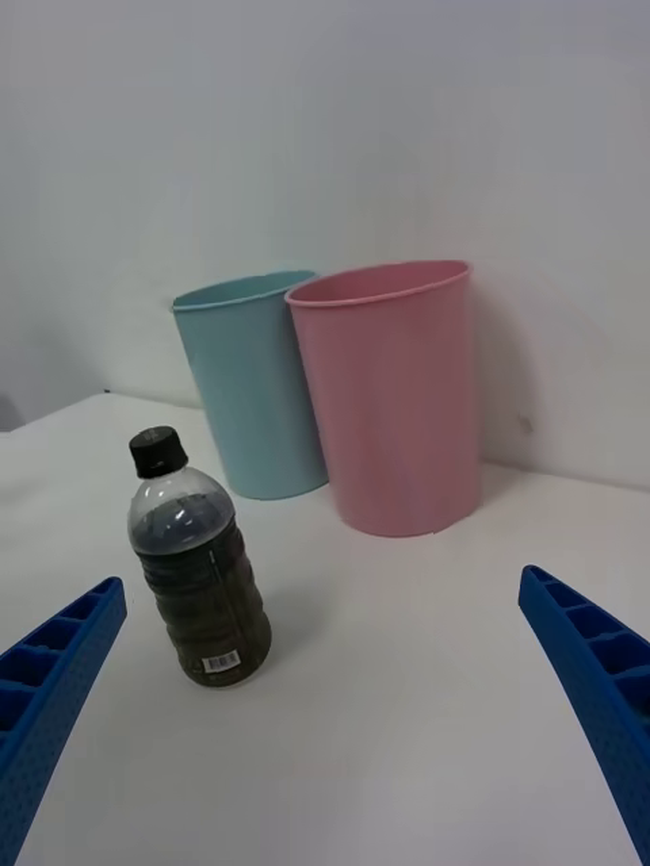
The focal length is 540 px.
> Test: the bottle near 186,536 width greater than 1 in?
yes
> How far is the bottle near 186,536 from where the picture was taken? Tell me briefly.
Close to 12.7 in.
